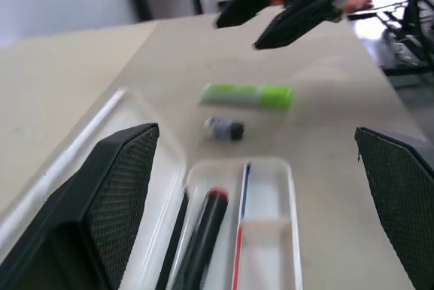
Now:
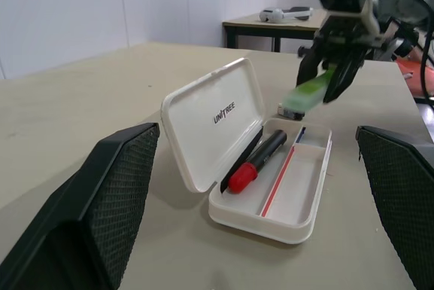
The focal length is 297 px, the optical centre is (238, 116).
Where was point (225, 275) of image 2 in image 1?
out of view
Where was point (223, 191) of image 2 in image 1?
out of view
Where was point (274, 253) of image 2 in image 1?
out of view
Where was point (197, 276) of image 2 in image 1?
out of view
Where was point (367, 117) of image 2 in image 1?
[326, 110]
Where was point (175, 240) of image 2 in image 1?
out of view
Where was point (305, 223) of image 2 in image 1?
out of view
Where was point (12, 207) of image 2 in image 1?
out of view
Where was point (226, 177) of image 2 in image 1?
out of view
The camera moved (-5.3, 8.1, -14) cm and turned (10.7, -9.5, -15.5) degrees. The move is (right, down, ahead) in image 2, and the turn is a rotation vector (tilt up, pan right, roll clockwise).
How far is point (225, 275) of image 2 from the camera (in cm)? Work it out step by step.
Match in image 1: out of view, so can't triangulate
Depth ≈ 18.9 cm
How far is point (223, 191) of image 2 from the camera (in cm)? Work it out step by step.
Match in image 1: out of view, so can't triangulate
Depth ≈ 26.8 cm
